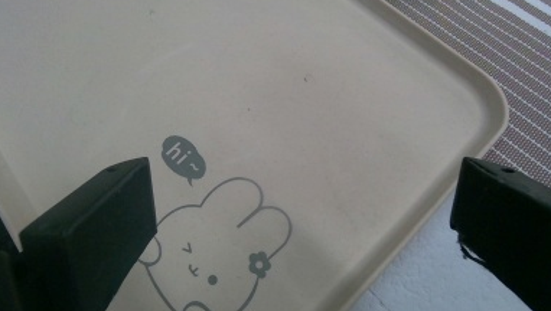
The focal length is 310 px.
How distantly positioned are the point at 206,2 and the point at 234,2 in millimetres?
21

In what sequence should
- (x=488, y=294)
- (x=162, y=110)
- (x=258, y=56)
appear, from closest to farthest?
1. (x=488, y=294)
2. (x=162, y=110)
3. (x=258, y=56)

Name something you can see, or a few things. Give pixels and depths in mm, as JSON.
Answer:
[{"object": "rabbit drawing", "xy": [214, 252], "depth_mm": 158}]

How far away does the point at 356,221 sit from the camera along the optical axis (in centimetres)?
16.9

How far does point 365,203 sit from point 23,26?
254 mm

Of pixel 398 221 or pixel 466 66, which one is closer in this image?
pixel 398 221

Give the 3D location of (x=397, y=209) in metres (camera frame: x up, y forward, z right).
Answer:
(-0.030, 0.174, 0.067)

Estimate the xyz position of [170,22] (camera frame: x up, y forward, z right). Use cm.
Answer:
(9.6, 22.2, -7.5)

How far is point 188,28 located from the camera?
0.22 meters

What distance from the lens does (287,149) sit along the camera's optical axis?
0.18 metres

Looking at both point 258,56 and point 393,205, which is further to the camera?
point 258,56

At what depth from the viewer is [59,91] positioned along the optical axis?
192 mm

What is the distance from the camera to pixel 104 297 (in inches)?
2.69

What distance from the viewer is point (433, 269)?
16.3 centimetres

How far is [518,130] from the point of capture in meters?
0.20

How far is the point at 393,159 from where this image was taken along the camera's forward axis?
18.6 centimetres

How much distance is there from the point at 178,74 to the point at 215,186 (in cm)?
8.3

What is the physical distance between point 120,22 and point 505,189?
0.24 meters
